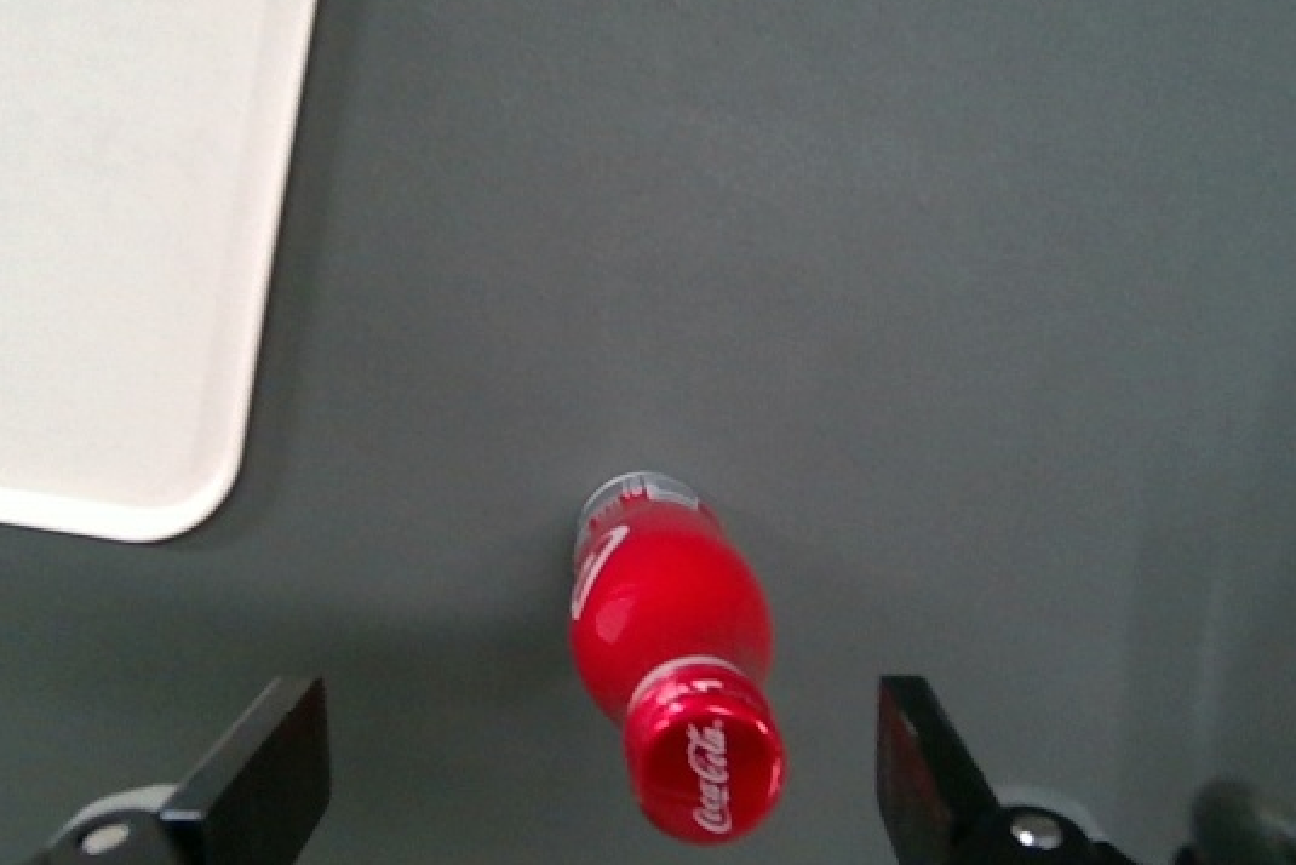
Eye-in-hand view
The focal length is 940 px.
Input: Does a 4.9 cm opening suffice to grasp the red cap across its width?
[A] Yes
[B] No
Output: [A] Yes
Input: How far off is the bottle from whoever took this picture?
[A] 13 cm
[B] 20 cm
Output: [B] 20 cm
Input: What's the camera depth reading for the red cap?
[A] 15 cm
[B] 10 cm
[C] 4 cm
[D] 6 cm
Output: [A] 15 cm
